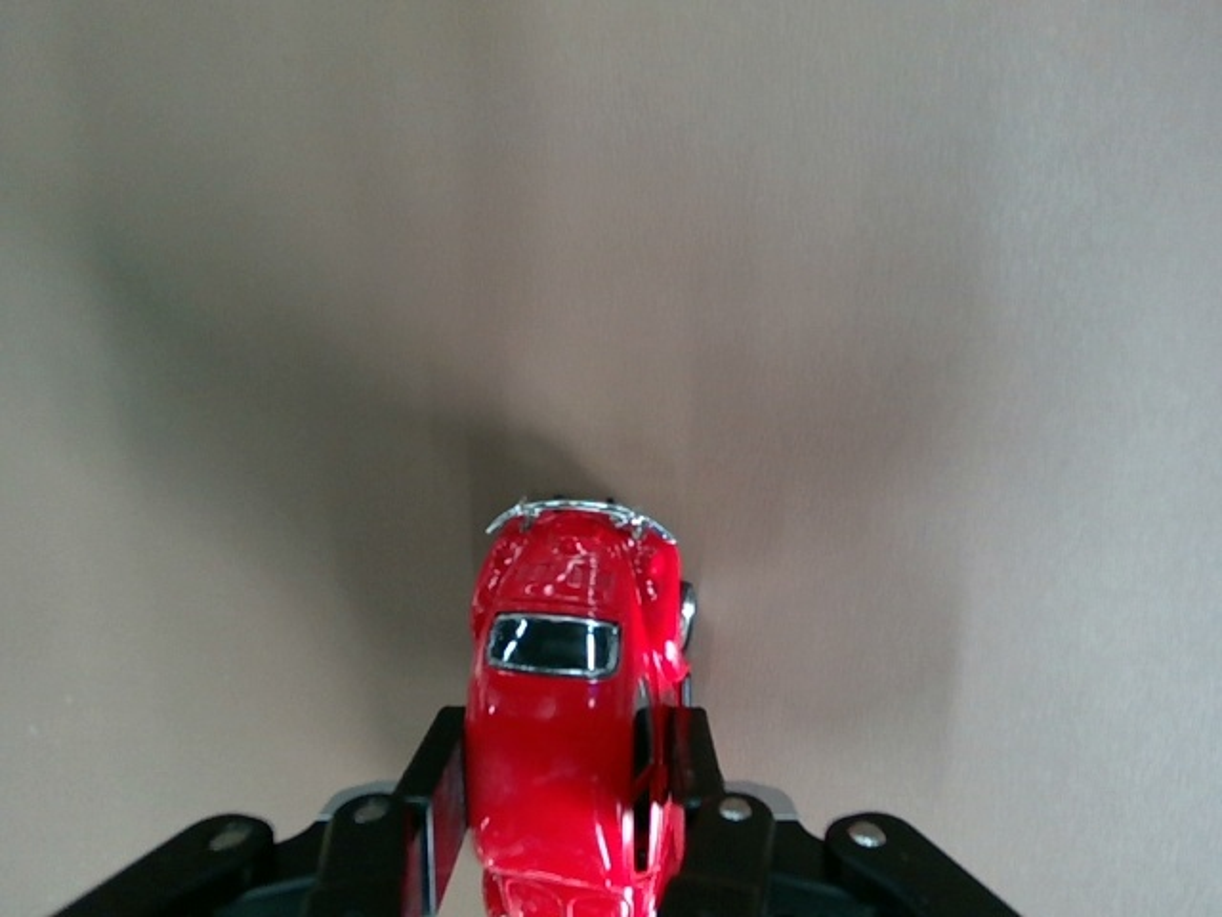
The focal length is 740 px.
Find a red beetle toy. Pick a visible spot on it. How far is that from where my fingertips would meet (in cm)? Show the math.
Where the fingertips would meet: pixel (570, 746), depth ≈ 16.4 cm
Red beetle toy: pixel (583, 610), depth ≈ 13.2 cm
Forward = object depth - fingertip depth = 13.2 - 16.4 = -3.2 cm
Right of the fingertips ≈ 0.4 cm
Down from the fingertips ≈ -3.7 cm
Straight-line distance = √(forward² + right² + down²) = √((-3.2)² + 0.4² + (-3.7)²) = 4.9 cm
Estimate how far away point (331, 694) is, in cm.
19.6
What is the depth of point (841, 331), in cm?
14.1
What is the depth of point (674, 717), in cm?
15.5
